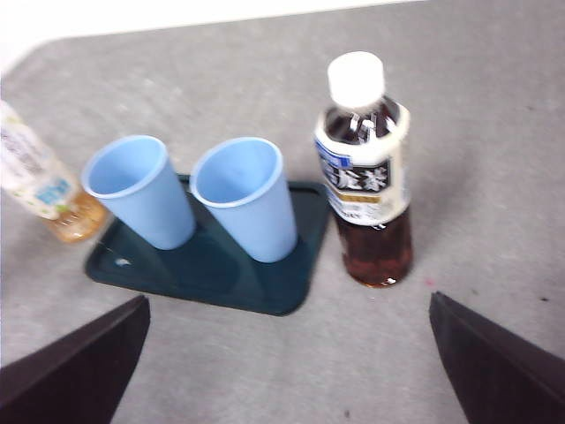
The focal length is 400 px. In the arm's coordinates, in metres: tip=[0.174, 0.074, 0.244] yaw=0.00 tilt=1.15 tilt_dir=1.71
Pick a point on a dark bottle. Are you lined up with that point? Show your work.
Dark bottle: pixel (366, 168)
Where the gripper would land if lowered straight down: below the picture
Offset right in the picture ≈ 0.030 m
Offset up in the picture ≈ 0.126 m
Picture right, in the arm's axes = (cos(yaw), sin(yaw)) = (cos(0.00), sin(0.00)) = (1.000, 0.000)
Picture up, in the arm's axes = (-sin(yaw), cos(yaw)) = (0.000, 1.000)
Move = offset right × picture right + offset up × picture up = 0.030 × (1.000, 0.000) + 0.126 × (0.000, 1.000) = (0.030, 0.126) m
New position = tip + move = (0.174, 0.074) + (0.030, 0.126) = (0.204, 0.200) m
Distance to move = √(0.030² + 0.126²) = 0.130 m
Lined up (within 0.02 m)? 0.130 ≥ 0.02, so no
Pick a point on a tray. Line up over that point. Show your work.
Tray: pixel (207, 265)
Where the gripper would land if lowered straight down: below the picture
Offset right in the picture ≈ -0.152 m
Offset up in the picture ≈ 0.185 m
Picture right, in the arm's axes = (cos(yaw), sin(yaw)) = (cos(0.00), sin(0.00)) = (1.000, 0.000)
Picture up, in the arm's axes = (-sin(yaw), cos(yaw)) = (0.000, 1.000)
Move = offset right × picture right + offset up × picture up = -0.152 × (1.000, 0.000) + 0.185 × (0.000, 1.000) = (-0.152, 0.185) m
New position = tip + move = (0.174, 0.074) + (-0.152, 0.185) = (0.022, 0.259) m
Distance to move = √((-0.152)² + 0.185²) = 0.239 m
Lined up already (within 0.02 m)? 0.239 ≥ 0.02, so no
